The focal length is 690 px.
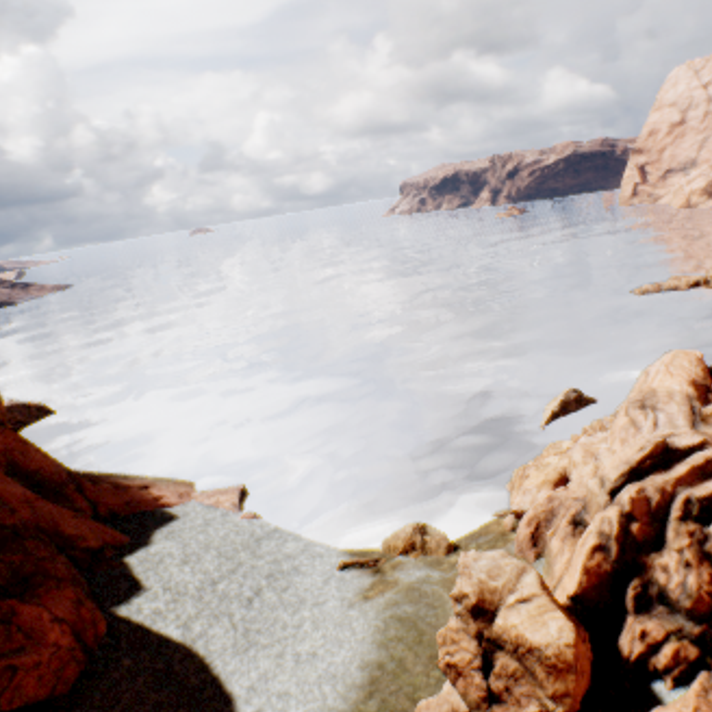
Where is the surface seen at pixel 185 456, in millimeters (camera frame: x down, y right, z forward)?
(5028, -8823, 37698)

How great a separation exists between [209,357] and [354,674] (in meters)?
46.1

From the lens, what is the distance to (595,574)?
1636cm

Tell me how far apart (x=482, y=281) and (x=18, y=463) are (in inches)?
2241

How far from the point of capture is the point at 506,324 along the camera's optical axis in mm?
54405

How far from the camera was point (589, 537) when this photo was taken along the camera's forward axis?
16902 millimetres

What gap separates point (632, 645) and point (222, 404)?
1336 inches

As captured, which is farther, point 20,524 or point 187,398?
point 187,398

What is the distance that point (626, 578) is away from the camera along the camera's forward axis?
649 inches

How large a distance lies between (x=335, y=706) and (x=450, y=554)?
311 inches

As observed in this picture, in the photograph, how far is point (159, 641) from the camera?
19.1 metres

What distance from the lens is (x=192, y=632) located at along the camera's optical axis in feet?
64.5

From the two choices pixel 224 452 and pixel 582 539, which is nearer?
pixel 582 539

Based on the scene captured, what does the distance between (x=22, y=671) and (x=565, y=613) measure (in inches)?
471

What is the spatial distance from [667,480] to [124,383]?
47827 millimetres

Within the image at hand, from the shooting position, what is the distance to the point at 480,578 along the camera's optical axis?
16245 mm

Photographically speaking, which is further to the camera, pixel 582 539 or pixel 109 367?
pixel 109 367

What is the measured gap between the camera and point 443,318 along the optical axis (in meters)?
60.7

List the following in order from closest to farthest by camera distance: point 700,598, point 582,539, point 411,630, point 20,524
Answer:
point 700,598, point 582,539, point 411,630, point 20,524

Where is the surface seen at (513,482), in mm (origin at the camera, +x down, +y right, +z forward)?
(4272, 5542, 24630)

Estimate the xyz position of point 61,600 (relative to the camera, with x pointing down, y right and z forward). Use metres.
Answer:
(6.00, -7.35, 18.70)

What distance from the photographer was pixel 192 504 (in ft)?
102

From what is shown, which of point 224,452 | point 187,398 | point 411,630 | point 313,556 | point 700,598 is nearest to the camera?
point 700,598
